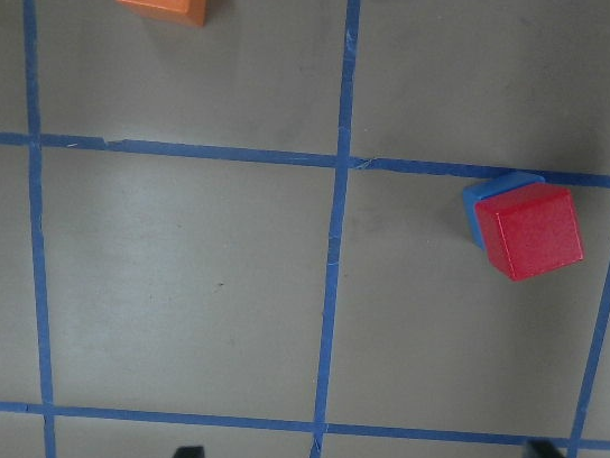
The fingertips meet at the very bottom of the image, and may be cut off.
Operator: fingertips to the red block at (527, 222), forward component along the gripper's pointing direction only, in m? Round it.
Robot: Something like 0.18 metres.
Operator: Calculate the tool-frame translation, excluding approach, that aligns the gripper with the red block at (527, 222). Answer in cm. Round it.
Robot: Shift 12 centimetres right and 7 centimetres up.
